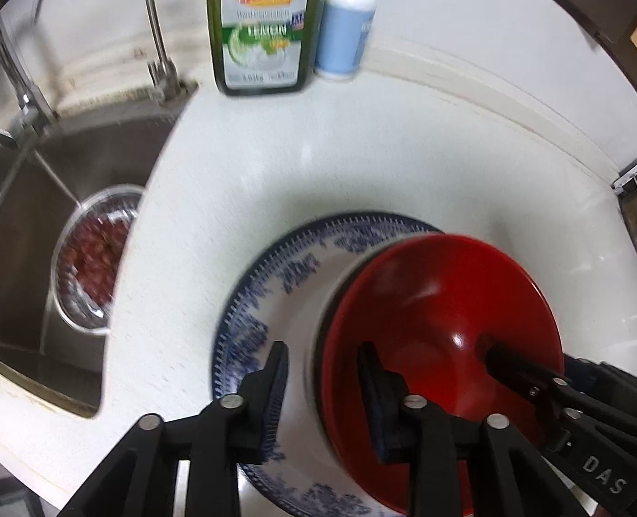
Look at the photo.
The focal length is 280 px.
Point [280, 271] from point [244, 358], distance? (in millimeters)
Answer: 57 mm
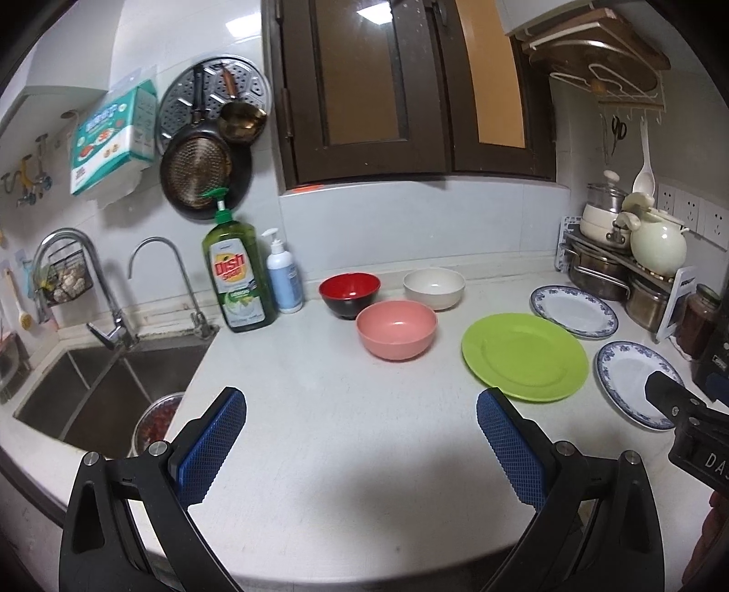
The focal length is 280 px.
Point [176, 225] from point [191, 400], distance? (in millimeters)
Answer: 415 mm
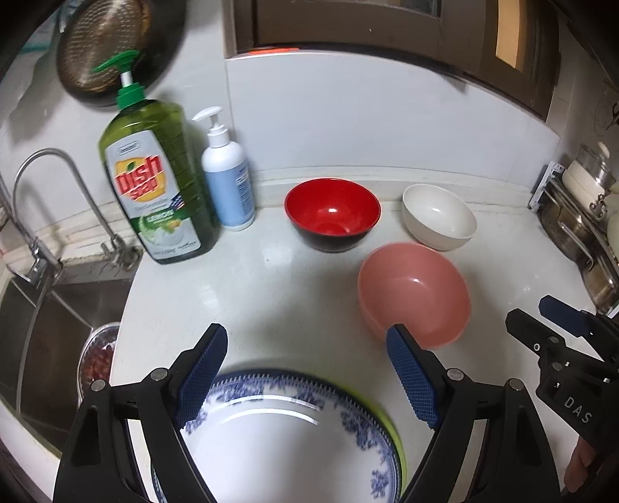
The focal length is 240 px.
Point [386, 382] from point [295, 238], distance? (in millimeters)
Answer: 228 mm
